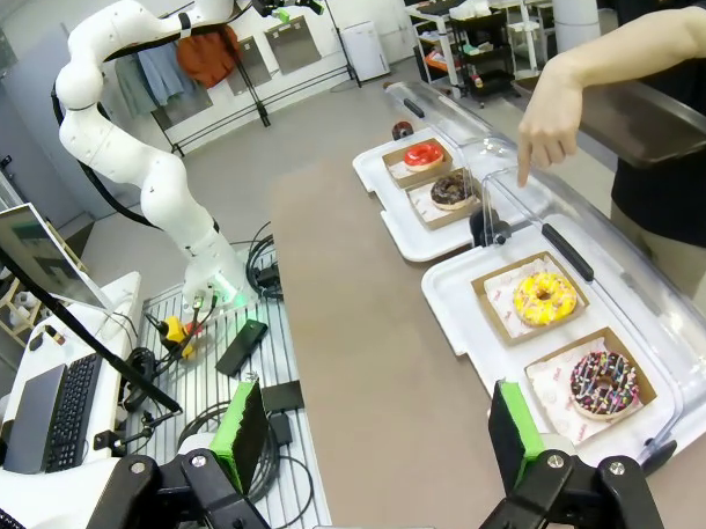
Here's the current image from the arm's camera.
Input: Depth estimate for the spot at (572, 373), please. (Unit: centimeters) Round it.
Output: 48 centimeters from the camera.
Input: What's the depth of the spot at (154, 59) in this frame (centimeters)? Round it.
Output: Close to 341 centimeters.
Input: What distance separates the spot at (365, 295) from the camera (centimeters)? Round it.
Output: Approximately 74 centimeters.
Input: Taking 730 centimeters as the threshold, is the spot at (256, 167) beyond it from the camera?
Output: No
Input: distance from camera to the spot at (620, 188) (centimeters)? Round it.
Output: The camera is 72 centimeters from the spot at (620, 188).
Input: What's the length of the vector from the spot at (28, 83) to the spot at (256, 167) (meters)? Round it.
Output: Just about 2.80 meters.
